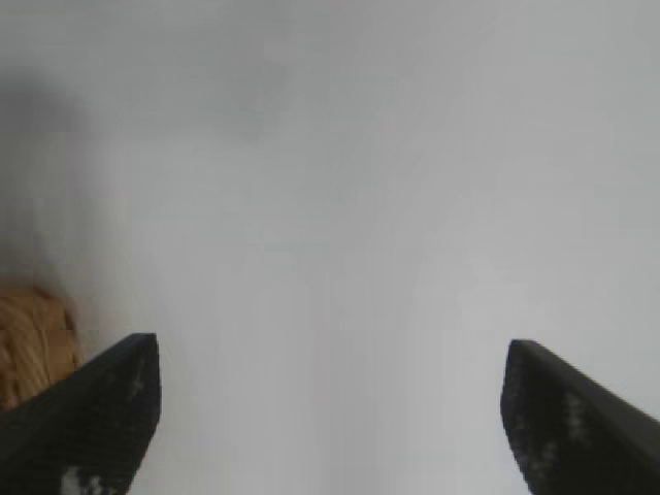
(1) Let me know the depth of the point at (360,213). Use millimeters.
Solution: That's 310mm.
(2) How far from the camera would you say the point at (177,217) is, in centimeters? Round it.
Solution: It's 31cm away.
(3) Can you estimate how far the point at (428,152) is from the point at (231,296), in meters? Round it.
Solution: ~0.14m
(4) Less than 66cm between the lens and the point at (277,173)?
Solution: yes
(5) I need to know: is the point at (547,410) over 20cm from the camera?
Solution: no
